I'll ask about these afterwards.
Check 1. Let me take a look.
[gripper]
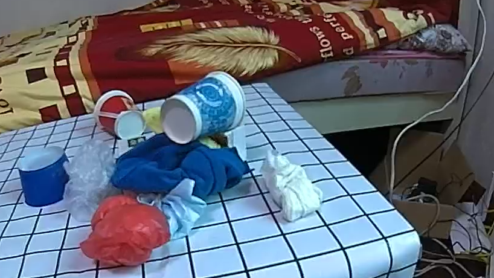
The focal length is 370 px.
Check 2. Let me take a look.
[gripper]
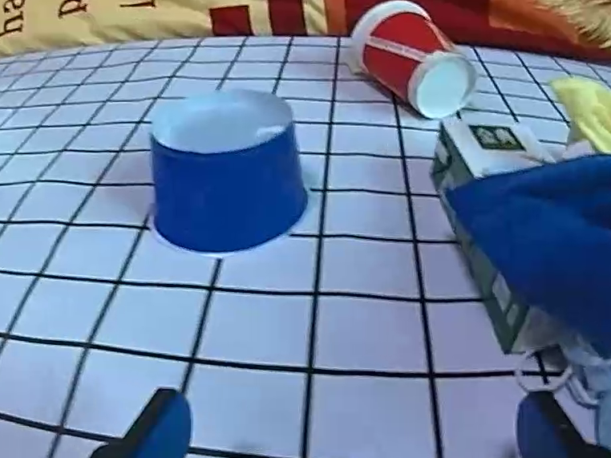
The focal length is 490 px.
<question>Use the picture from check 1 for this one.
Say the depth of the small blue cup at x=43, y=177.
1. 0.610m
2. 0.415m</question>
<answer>2</answer>
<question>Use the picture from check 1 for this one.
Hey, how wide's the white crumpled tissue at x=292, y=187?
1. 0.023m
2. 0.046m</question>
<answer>2</answer>
